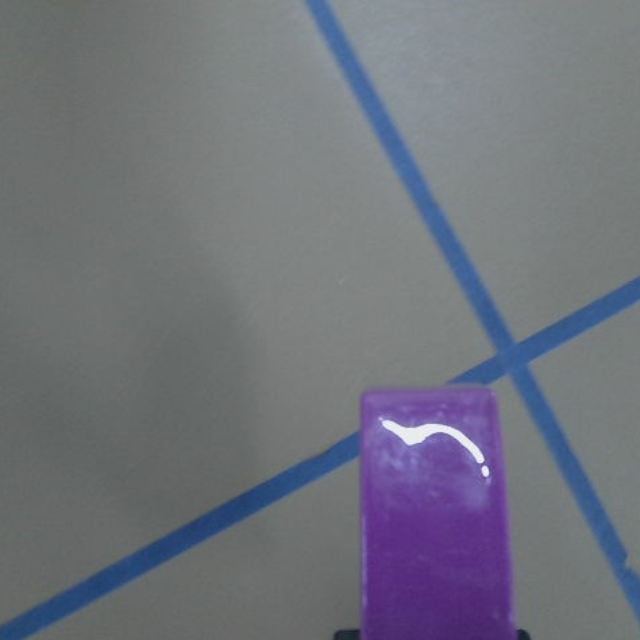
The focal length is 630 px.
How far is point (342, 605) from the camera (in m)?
0.270
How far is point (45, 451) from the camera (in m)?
0.273
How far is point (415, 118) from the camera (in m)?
0.295
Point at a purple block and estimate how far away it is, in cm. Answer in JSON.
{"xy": [434, 502], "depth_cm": 13.7}
